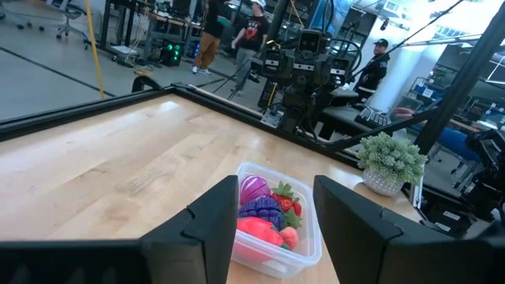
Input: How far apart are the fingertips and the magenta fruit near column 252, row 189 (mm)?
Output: 257 millimetres
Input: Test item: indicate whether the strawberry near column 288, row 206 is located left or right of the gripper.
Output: right
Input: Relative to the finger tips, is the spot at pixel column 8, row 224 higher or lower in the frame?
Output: lower
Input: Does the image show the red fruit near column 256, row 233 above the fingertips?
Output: no
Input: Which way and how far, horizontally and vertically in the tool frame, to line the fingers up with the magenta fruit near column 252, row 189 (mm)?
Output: left 13 millimetres; down 128 millimetres
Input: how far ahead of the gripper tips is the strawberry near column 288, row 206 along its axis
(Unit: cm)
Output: 20.9 centimetres
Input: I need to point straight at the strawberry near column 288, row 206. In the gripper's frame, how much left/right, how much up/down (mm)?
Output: right 36 millimetres; down 147 millimetres
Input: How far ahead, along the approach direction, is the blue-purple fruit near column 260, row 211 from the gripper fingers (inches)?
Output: 7.0 inches
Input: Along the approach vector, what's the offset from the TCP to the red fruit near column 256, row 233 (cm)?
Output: 13.2 centimetres
